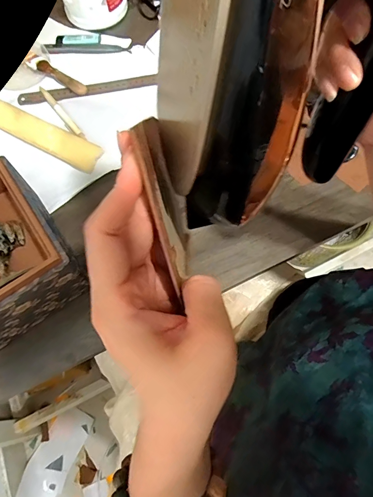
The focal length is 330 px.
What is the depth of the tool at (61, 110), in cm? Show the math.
Edges: (40, 87), (83, 138)
Actual size parallel to the image plane: about 10.6 cm
Size in pixels = sqrt((83 - 40)^2 + (138 - 87)^2) = 67 px
Distance from the camera = focal length * actual size / size in pixels = 330 * 10.6 / 67 = 52.2 cm
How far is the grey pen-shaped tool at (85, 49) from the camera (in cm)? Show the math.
Edges: (46, 49), (125, 48)
Actual size parallel to the image plane: about 13.9 cm
Size in pixels = sqrt((125 - 46)^2 + (49 - 48)^2) = 79 px
Distance from the camera = focal length * actual size / size in pixels = 330 * 13.9 / 79 = 58.1 cm
